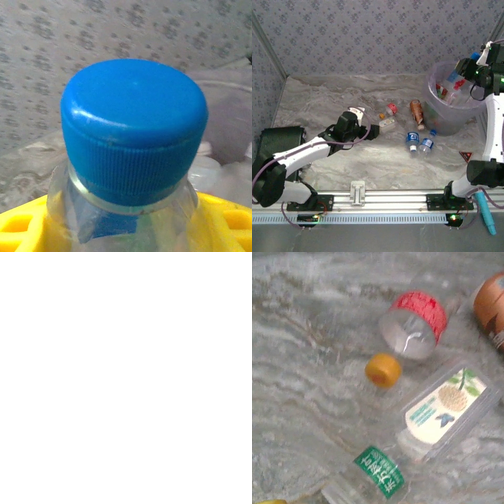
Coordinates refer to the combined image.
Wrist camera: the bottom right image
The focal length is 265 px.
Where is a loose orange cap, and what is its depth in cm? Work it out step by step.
Position in the image: (382, 370)
Opposite edges: (369, 361), (397, 379)
Size in pixels = sqrt((397 - 369)^2 + (379 - 361)^2) = 33 px
Physical size ≈ 2.9 cm
Distance from the camera = focal length * physical size / size in pixels = 265 * 2.9 / 33 = 23.3 cm
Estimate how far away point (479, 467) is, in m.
0.26
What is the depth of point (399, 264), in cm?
36.0
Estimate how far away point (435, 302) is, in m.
0.26
